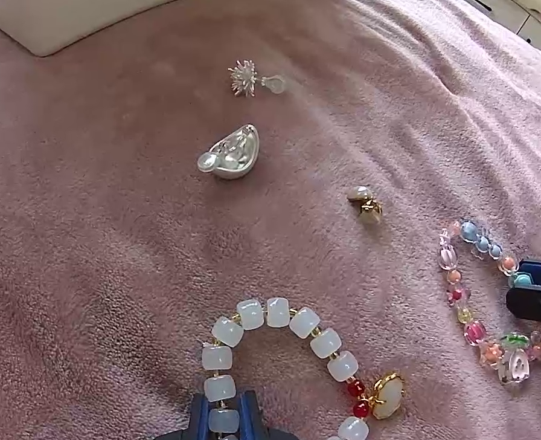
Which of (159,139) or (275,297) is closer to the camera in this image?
(275,297)

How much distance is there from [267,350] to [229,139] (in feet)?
0.295

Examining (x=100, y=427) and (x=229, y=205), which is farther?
(x=229, y=205)

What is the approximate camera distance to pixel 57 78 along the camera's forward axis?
0.570 feet

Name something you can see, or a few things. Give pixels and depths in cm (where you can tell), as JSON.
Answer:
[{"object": "white bead bracelet", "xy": [325, 347]}, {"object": "small gold-and-pearl earring", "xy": [364, 202], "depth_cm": 16.4}, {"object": "spiky silver earring", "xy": [253, 78], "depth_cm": 18.3}]

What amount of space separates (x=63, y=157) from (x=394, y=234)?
151 millimetres

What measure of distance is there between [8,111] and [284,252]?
158 millimetres

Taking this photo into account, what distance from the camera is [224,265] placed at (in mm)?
135

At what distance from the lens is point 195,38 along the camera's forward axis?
8.35 inches

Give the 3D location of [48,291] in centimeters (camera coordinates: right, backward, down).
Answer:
(-7.9, -11.3, 2.2)

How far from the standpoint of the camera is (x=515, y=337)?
0.484 ft

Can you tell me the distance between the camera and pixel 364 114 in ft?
0.671

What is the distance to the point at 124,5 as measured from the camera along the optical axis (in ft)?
0.687

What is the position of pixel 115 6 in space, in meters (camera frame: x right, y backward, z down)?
(-0.093, -0.204, -0.150)

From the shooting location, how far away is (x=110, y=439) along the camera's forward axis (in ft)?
0.306

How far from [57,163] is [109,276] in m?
0.062

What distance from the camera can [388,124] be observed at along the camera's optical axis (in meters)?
0.205

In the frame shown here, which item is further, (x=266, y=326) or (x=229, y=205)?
(x=229, y=205)
